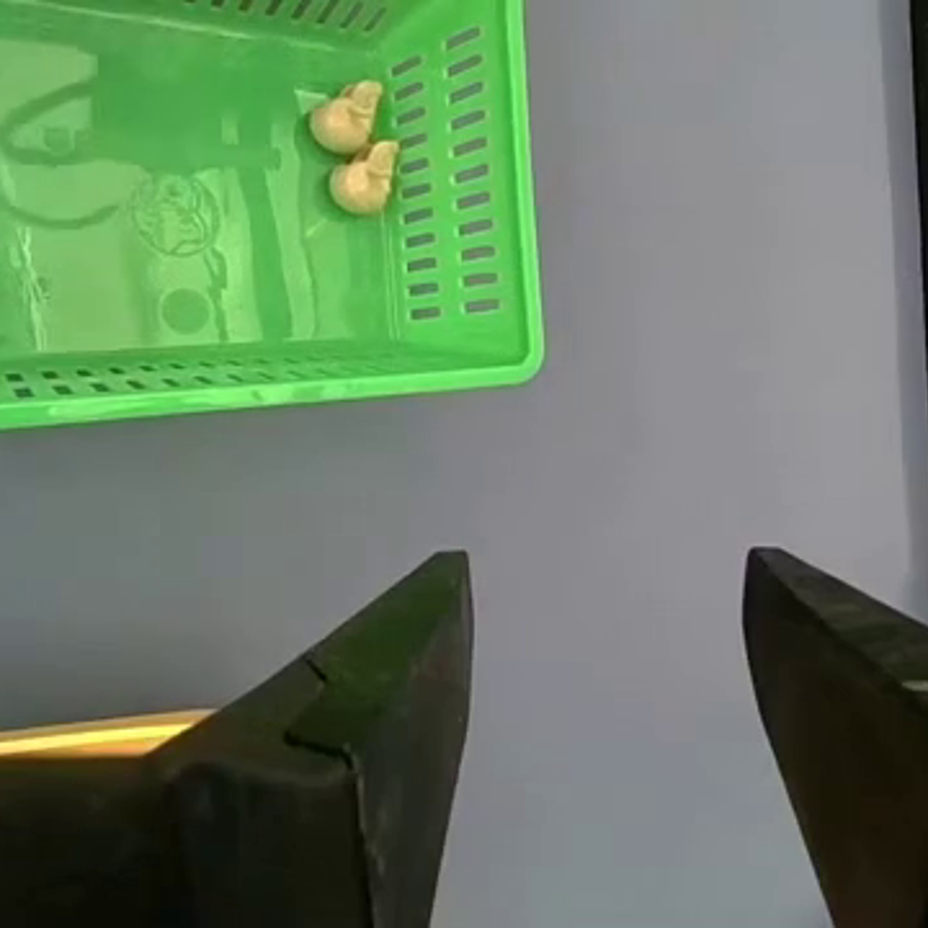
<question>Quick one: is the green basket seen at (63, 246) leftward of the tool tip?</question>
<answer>Yes</answer>
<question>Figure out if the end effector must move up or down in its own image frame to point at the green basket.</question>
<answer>Up</answer>
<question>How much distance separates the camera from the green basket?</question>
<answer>20 centimeters</answer>
